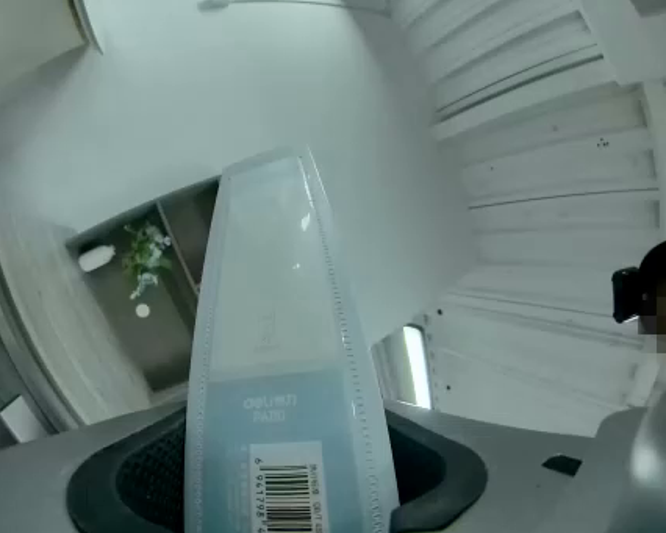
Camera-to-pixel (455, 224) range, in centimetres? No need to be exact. 158
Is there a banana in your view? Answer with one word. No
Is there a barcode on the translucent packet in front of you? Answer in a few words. Yes, there is one.
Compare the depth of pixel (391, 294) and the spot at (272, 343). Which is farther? pixel (391, 294)
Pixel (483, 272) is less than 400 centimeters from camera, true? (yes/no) yes
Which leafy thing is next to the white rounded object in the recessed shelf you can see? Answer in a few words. A green plant with pale flowers
